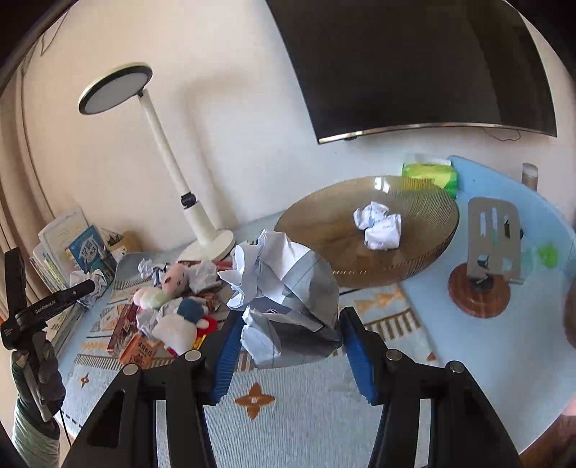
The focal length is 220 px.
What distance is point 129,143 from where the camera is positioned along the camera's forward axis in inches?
16.92

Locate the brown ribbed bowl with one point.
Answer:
(425, 252)

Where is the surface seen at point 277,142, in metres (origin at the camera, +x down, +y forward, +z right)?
(-0.260, 0.465, -0.031)

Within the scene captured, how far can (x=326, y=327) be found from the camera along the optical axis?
0.321ft

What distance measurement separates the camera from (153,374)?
64mm

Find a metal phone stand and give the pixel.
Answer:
(485, 274)

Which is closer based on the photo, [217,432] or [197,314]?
[217,432]

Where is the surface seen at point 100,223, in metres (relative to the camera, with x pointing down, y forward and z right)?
(-0.111, 0.555, -0.657)

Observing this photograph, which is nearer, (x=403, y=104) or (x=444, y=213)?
(x=444, y=213)

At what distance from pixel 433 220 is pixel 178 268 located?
402 mm

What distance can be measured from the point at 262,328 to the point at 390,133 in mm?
546

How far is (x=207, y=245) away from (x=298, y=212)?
250 millimetres

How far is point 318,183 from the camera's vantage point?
0.521 meters

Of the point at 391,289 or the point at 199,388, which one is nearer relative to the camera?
the point at 199,388

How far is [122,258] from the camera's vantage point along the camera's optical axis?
1.691 feet

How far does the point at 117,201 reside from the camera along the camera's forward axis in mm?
522

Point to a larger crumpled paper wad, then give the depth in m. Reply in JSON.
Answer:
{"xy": [284, 291], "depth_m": 0.094}

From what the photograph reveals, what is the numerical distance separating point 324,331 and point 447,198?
287 millimetres

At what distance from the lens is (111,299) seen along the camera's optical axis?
49.2cm

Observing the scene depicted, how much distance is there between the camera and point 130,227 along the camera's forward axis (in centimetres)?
57.2
